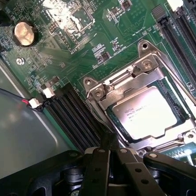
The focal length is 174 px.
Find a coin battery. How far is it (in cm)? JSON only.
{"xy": [25, 33], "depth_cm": 15.1}
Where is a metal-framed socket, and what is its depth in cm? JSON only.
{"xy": [100, 90], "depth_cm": 14.9}
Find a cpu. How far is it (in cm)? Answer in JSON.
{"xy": [148, 112], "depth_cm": 14.3}
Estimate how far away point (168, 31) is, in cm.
12.1
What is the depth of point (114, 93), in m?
0.146
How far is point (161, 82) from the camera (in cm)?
13.5
